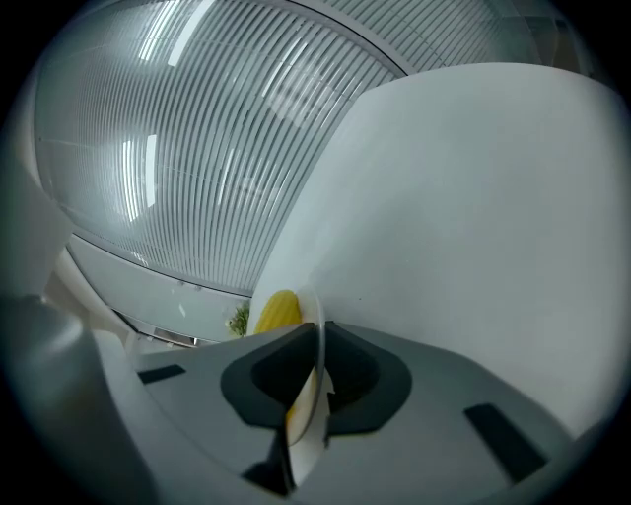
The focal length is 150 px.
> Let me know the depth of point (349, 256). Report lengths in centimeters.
14.7
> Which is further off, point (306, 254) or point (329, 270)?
point (306, 254)
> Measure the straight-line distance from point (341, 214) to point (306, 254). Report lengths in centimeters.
10.0
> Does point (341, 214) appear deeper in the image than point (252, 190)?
No.
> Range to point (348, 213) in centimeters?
16.9
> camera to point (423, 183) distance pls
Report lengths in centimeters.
8.8
